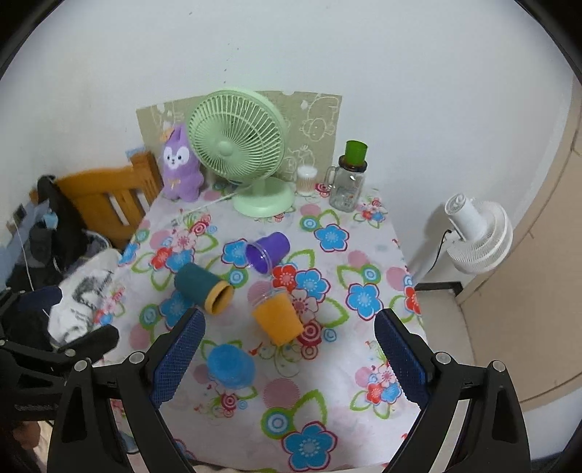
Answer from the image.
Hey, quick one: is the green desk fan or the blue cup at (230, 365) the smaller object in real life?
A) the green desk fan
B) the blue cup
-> B
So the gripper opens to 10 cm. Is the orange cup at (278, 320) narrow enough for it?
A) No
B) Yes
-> B
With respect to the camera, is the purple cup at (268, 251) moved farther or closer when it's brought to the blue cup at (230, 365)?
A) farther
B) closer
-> B
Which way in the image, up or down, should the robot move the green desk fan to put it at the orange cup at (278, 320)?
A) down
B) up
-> A
